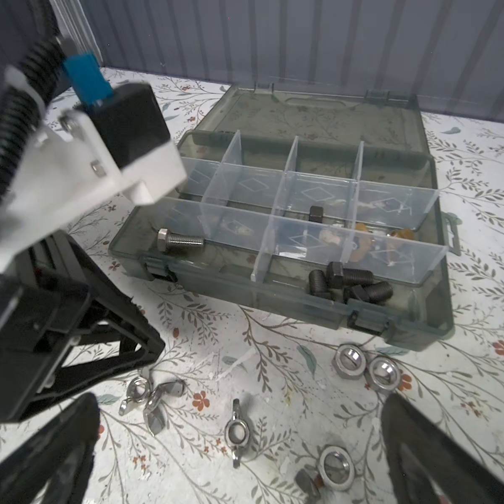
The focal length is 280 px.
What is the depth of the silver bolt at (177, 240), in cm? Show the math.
Physical span ≈ 5.0 cm
Opposite edges: (157, 240), (204, 240)
Span in the image = 204 − 157 = 47 px
Distance = focal length × physical span / span in the image = 280 × 5.0 / 47 = 29.8 cm
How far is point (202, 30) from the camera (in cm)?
54.3
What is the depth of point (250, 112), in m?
0.481
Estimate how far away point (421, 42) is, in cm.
40.9
